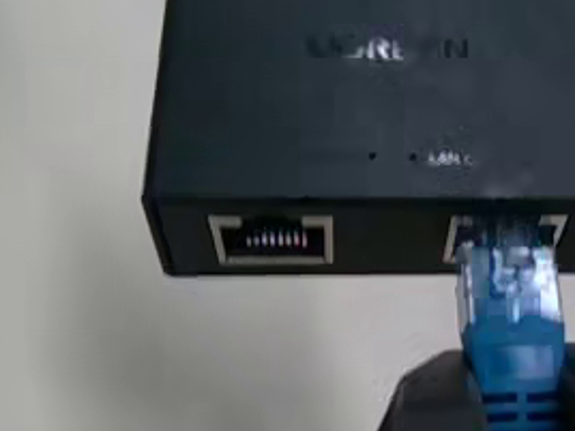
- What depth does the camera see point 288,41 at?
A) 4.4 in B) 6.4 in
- A
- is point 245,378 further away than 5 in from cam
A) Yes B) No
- A
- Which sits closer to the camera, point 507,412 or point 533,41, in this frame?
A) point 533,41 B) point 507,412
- B
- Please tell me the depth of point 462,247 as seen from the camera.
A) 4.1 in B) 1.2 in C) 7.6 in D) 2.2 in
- A
